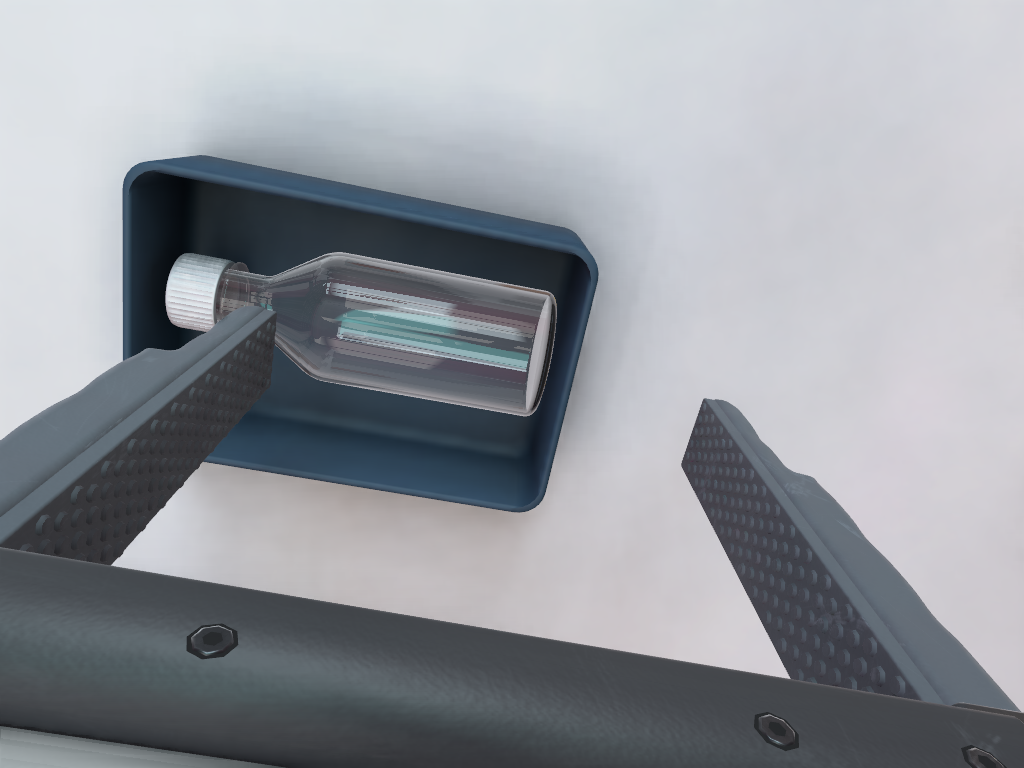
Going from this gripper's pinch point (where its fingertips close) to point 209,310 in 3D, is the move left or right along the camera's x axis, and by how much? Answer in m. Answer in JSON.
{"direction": "left", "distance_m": 0.094}

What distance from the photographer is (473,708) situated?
0.067 metres

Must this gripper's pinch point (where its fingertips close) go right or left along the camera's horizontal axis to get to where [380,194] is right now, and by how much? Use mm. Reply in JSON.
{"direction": "left", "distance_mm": 39}

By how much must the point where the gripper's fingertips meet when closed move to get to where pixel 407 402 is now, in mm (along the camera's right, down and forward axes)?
(-36, 5, 73)

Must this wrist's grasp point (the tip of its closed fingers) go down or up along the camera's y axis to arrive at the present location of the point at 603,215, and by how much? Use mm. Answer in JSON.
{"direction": "up", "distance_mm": 66}

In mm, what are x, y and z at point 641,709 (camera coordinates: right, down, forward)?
(13, 34, 71)

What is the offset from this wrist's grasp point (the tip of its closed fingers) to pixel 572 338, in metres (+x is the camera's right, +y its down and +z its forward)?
(0.028, -0.018, 0.026)

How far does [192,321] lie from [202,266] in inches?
0.75

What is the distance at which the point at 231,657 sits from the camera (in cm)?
6.6

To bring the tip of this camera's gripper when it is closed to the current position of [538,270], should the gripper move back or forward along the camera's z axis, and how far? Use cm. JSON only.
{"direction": "forward", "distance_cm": 5.5}

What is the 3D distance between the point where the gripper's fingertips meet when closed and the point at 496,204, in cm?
8.5

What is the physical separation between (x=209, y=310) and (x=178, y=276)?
1.5 cm

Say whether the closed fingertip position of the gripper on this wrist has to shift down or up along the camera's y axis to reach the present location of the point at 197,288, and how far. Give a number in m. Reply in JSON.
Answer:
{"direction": "up", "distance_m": 0.034}

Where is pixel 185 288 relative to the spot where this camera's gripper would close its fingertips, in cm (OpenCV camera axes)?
(-10.1, -3.4, 1.9)

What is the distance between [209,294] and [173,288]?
1.2cm

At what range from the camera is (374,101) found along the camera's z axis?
243 millimetres

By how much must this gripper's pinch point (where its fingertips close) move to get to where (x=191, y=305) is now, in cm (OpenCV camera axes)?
(-9.9, -2.8, 2.0)

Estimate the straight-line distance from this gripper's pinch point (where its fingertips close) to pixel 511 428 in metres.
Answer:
0.081

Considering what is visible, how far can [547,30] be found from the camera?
0.236 meters

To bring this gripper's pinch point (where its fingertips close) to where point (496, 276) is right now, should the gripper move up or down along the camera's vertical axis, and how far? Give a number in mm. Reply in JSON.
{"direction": "up", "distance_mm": 44}
